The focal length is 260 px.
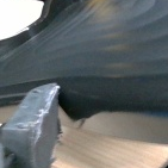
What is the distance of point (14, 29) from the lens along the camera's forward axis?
52.4cm

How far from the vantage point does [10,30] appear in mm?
519

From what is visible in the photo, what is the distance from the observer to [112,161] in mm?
279

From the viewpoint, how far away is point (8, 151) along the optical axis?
0.234ft

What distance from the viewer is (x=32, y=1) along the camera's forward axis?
62.5 centimetres
